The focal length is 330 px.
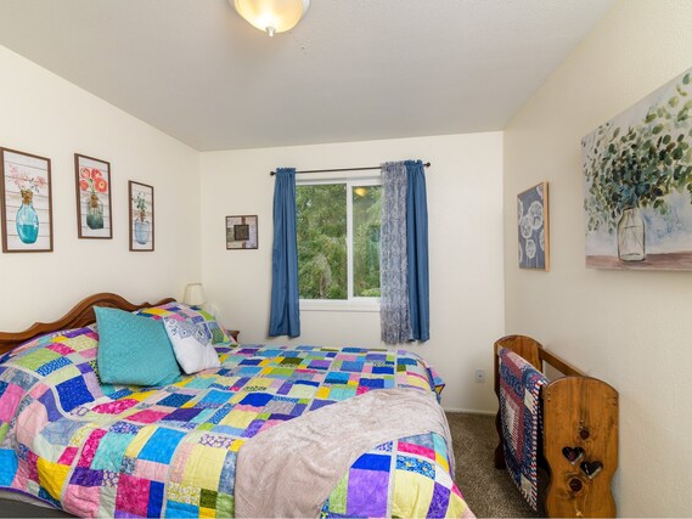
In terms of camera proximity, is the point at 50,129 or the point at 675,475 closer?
the point at 675,475

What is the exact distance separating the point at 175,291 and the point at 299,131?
188cm

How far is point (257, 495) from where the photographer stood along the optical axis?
1.17 m

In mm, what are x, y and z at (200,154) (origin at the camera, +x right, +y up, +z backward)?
(-1562, 1113, -3443)

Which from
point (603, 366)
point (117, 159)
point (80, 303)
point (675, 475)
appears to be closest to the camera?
point (675, 475)

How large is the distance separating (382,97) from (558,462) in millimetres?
2339

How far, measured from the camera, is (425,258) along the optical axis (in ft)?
9.90

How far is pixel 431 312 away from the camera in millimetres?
3137

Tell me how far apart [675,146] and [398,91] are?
1.53 metres

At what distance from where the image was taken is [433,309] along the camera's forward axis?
10.3ft

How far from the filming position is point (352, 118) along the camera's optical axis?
2.67 metres

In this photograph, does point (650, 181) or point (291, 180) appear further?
point (291, 180)

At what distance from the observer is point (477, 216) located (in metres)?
3.09

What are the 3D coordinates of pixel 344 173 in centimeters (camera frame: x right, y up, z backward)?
(-2, 85, -323)

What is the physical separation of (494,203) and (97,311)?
3130 millimetres

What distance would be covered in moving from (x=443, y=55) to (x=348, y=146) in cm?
147

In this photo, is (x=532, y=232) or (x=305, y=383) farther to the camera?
(x=532, y=232)

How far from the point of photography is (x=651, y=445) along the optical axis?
1363mm

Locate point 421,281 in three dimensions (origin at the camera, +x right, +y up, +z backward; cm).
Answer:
(67, -20, -301)

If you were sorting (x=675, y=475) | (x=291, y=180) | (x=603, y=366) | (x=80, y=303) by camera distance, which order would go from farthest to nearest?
(x=291, y=180), (x=80, y=303), (x=603, y=366), (x=675, y=475)

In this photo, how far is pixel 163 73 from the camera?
196 centimetres

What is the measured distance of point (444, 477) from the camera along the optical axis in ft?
3.82

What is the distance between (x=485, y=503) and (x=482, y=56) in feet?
8.38
